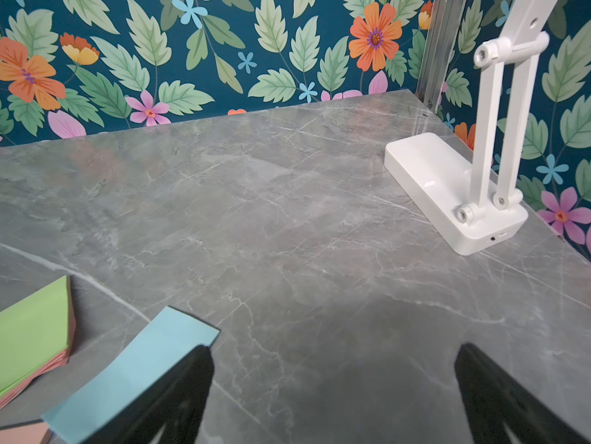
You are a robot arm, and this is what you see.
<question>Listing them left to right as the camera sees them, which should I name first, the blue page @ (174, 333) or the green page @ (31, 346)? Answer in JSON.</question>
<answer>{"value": "the green page"}</answer>
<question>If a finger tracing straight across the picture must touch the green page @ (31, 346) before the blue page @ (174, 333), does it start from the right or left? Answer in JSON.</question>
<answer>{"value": "left"}</answer>
